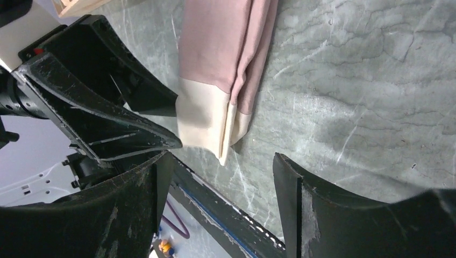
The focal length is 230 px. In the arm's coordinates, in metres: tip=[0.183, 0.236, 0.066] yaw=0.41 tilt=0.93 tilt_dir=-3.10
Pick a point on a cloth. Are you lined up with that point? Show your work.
Cloth: pixel (227, 26)
Spot straight below the gripper: (281, 127)
Error right in the picture ≈ -0.049 m
Error up in the picture ≈ 0.067 m
Picture right, in the arm's axes = (cos(yaw), sin(yaw)) = (cos(0.41), sin(0.41)) = (0.917, 0.399)
Picture up, in the arm's axes = (-sin(yaw), cos(yaw)) = (-0.399, 0.917)
Move = error right × picture right + error up × picture up = -0.049 × (0.917, 0.399) + 0.067 × (-0.399, 0.917) = (-0.072, 0.042) m
Goal = tip + move = (0.183, 0.236) + (-0.072, 0.042) = (0.111, 0.278) m
Length of the move = √((-0.072)² + 0.042²) = 0.083 m
Lined up (within 0.02 m)? 0.083 ≥ 0.02, so no
